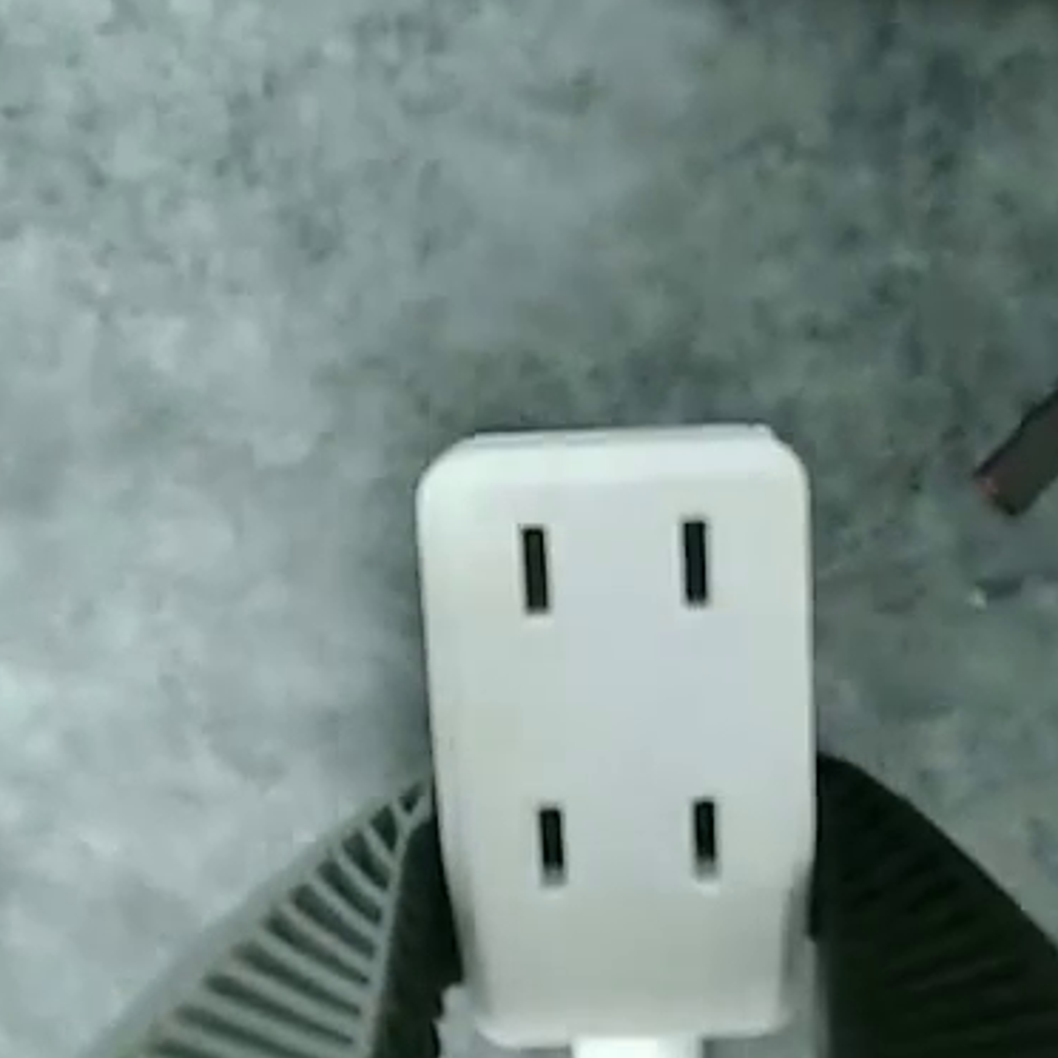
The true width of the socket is 2.8 centimeters.
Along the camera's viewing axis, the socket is 9.3 centimeters out.
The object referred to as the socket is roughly 4.8 centimeters long.
